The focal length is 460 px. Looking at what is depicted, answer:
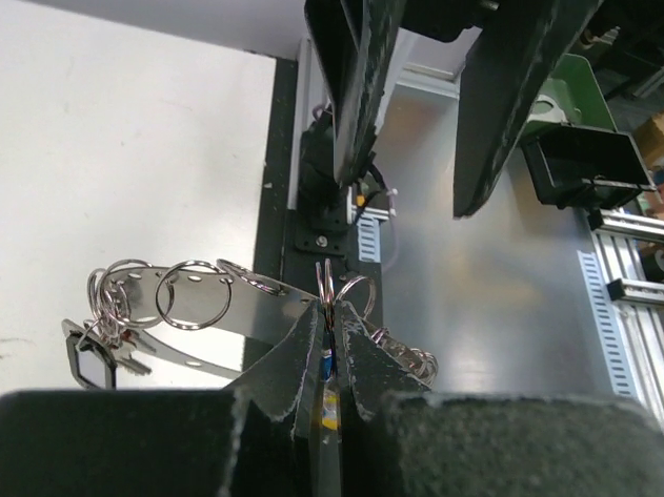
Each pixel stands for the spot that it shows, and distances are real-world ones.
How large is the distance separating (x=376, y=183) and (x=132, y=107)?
34.7 centimetres

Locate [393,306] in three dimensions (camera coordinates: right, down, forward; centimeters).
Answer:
(7.8, 7.4, 58.6)

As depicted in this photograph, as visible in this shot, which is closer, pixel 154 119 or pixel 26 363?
pixel 26 363

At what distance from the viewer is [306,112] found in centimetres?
69.3

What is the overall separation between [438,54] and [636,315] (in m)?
0.530

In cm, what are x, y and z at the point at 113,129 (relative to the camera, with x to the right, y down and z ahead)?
(-28.2, -15.3, 59.0)

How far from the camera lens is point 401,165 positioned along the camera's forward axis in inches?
27.47

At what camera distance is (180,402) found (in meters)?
0.033

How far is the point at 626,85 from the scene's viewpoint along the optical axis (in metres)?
1.805

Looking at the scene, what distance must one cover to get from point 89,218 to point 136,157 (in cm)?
10.1

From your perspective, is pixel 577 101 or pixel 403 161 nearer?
pixel 403 161

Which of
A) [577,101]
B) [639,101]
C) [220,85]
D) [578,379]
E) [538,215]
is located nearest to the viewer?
[578,379]

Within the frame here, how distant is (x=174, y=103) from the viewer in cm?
63.4

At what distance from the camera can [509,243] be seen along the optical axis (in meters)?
0.686

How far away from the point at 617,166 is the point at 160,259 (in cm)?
73.3

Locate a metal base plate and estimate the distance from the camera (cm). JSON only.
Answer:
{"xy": [476, 261], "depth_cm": 65.4}

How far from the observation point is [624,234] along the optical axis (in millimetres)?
758

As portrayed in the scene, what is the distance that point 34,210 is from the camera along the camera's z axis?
51.6 centimetres
